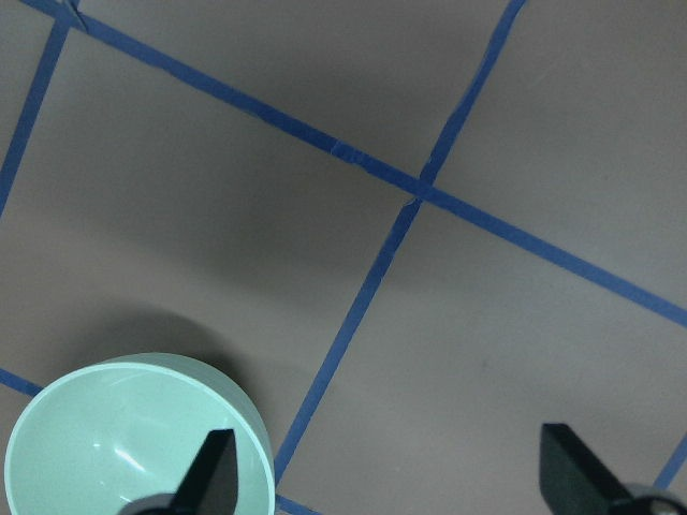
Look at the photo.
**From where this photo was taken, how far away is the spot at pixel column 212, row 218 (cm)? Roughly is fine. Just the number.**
31

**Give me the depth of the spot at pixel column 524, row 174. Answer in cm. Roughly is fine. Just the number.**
30

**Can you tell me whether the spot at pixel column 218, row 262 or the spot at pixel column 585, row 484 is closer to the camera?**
spot at pixel column 585, row 484

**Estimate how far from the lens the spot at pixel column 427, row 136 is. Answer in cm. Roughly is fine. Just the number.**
30

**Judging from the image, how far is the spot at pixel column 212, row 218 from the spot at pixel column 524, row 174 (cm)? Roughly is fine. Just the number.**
19

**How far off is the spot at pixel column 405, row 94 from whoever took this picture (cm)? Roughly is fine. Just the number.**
30

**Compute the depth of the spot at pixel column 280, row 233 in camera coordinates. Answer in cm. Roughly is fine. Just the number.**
31

